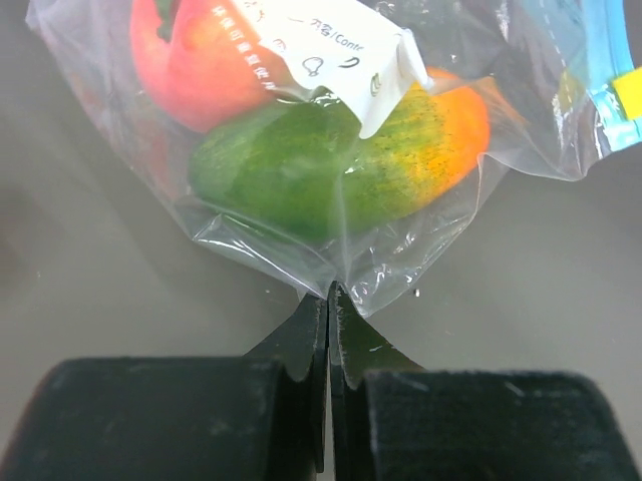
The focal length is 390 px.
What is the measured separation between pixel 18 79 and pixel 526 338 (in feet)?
0.931

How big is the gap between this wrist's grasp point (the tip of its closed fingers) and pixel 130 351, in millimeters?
90

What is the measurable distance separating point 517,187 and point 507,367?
85 mm

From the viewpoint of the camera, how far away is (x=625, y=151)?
0.197 m

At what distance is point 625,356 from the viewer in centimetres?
16.7

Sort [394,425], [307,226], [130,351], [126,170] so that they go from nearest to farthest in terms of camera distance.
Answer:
1. [394,425]
2. [307,226]
3. [130,351]
4. [126,170]

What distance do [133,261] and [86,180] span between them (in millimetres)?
50

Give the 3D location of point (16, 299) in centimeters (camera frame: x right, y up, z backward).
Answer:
(-13.7, -2.6, -17.1)

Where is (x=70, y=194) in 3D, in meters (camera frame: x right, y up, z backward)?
(-0.123, 0.022, -0.187)

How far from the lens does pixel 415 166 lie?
0.416ft

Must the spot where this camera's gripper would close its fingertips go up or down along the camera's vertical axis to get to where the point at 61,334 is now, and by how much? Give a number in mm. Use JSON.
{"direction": "down", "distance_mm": 21}

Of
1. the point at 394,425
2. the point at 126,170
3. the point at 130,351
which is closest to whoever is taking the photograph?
the point at 394,425

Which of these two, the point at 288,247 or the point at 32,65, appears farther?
the point at 32,65

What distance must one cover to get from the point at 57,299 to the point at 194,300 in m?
0.061

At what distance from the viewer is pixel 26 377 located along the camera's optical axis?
161mm

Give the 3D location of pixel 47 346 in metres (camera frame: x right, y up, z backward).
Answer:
(-0.119, -0.045, -0.165)

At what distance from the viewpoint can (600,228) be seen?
184mm

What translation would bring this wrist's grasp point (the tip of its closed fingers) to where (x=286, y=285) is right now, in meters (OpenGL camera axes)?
(-0.019, 0.000, -0.025)

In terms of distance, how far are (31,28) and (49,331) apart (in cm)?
17.1

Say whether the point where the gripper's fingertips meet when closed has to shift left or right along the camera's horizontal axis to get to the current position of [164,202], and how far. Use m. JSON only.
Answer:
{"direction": "left", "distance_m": 0.078}

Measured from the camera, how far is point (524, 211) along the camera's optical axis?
187mm

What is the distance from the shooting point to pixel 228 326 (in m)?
0.169

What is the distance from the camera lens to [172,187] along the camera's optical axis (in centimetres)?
17.8

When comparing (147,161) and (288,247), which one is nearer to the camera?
(288,247)

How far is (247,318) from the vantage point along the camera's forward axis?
0.558ft

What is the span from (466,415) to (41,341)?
0.191 m

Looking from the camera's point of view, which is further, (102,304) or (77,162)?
(77,162)
